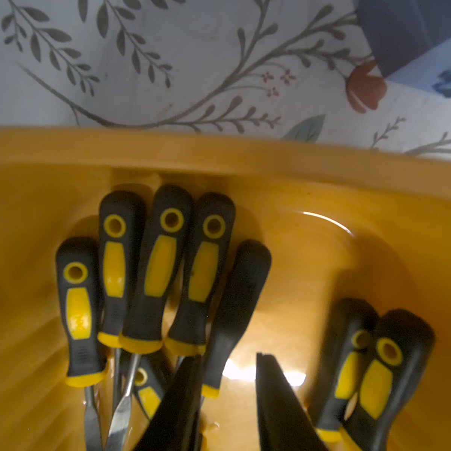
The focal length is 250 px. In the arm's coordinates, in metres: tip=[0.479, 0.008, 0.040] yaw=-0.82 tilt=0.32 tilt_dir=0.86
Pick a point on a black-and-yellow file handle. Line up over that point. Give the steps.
Black-and-yellow file handle: pixel (404, 339)
Going straight down, the gripper lands at: (225, 357)
Error right in the image ≈ 0.061 m
Error up in the image ≈ 0.014 m
Image right, in the arm's axes = (cos(yaw), sin(yaw)) = (cos(-0.82), sin(-0.82)) = (0.682, -0.731)
Image up, in the arm's axes = (-sin(yaw), cos(yaw)) = (0.731, 0.682)
Move = error right × image right + error up × image up = 0.061 × (0.682, -0.731) + 0.014 × (0.731, 0.682) = (0.052, -0.035) m
Target = tip + move = (0.479, 0.008) + (0.052, -0.035) = (0.531, -0.027) m
Length of the move = √(0.052² + (-0.035)²) = 0.063 m
Lined up already (within 0.02 m)? 0.063 ≥ 0.02, so no
